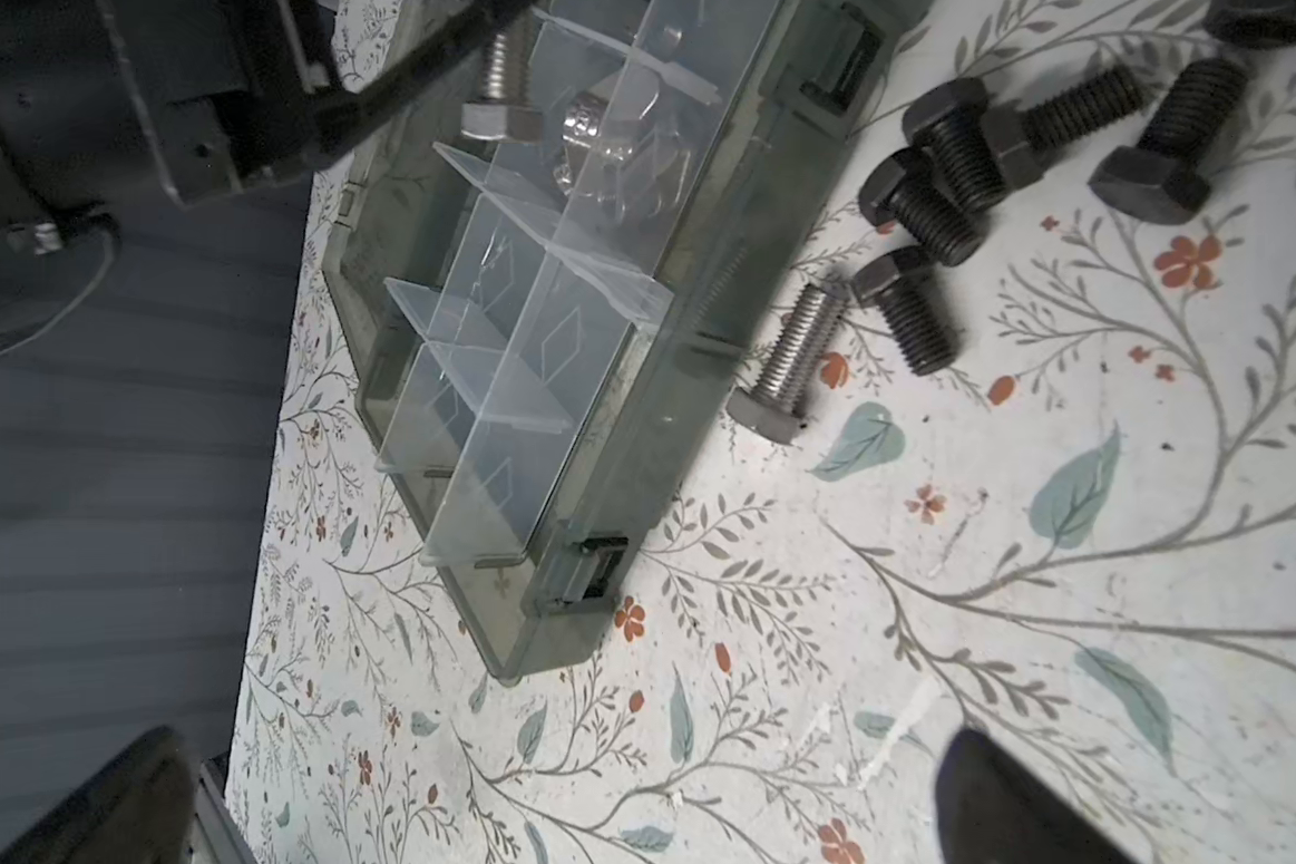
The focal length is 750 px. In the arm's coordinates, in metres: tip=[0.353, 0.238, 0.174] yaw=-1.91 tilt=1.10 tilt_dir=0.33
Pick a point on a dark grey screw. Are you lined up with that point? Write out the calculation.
Dark grey screw: pixel (889, 281)
Where the gripper would land if lowered vertically: (1043, 676)
Gap right in the picture ≈ -0.014 m
Gap up in the picture ≈ 0.101 m
Picture right, in the arm's axes = (cos(yaw), sin(yaw)) = (cos(-1.91), sin(-1.91)) = (-0.333, -0.943)
Picture up, in the arm's axes = (-sin(yaw), cos(yaw)) = (0.943, -0.333)
Move = gap right × picture right + gap up × picture up = -0.014 × (-0.333, -0.943) + 0.101 × (0.943, -0.333) = (0.100, -0.020) m
New position = tip + move = (0.353, 0.238) + (0.100, -0.020) = (0.453, 0.218) m
Length of the move = √(0.100² + (-0.020)²) = 0.102 m
Lined up (within 0.02 m)? 0.102 ≥ 0.02, so no
